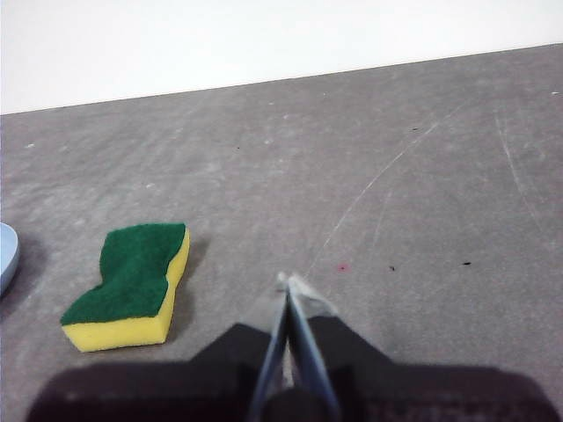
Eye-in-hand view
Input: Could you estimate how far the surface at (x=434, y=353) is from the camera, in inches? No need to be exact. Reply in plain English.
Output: It's about 9 inches away.
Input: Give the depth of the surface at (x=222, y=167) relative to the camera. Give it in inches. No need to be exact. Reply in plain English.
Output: 19 inches, roughly.
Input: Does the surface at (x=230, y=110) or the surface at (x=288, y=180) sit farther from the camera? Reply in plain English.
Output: The surface at (x=230, y=110), by depth.
